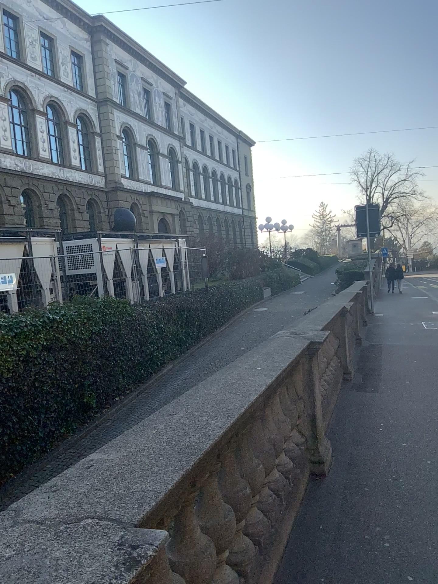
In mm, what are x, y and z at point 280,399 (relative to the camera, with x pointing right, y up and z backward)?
(395, -717, -3059)

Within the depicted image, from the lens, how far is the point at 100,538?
3.17ft

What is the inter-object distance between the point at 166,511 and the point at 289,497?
6.76ft

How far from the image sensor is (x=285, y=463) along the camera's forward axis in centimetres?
306

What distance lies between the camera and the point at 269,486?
274 cm

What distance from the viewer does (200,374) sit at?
8.36 ft

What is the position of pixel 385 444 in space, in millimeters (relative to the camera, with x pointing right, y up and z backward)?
(1456, -1384, -4215)

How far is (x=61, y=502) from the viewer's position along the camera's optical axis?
109 cm

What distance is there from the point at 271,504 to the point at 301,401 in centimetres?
121

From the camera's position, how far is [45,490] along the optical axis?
1.17 meters

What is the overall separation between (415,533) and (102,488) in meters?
2.42

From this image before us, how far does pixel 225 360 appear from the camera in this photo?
2953mm

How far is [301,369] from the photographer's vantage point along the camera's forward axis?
3758 millimetres

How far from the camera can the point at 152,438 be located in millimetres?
1502

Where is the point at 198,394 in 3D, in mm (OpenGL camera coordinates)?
(-82, -458, -2037)
